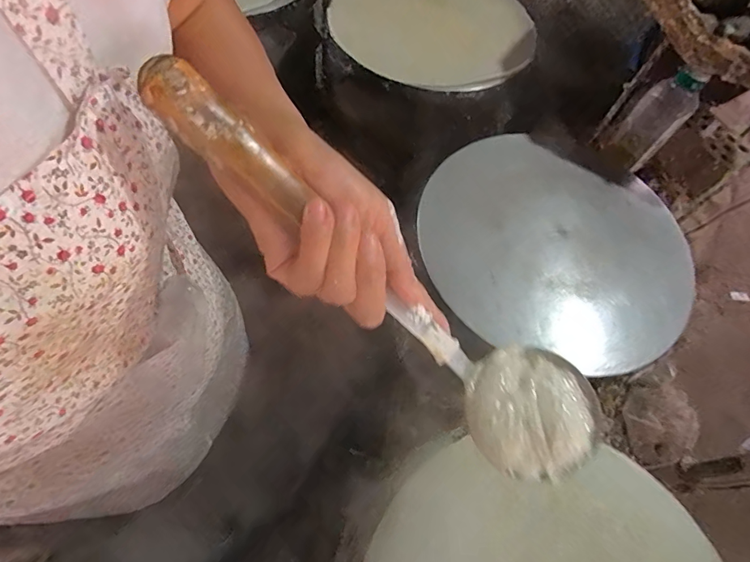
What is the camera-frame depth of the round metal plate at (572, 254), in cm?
57.5
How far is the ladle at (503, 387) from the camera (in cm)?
26.6
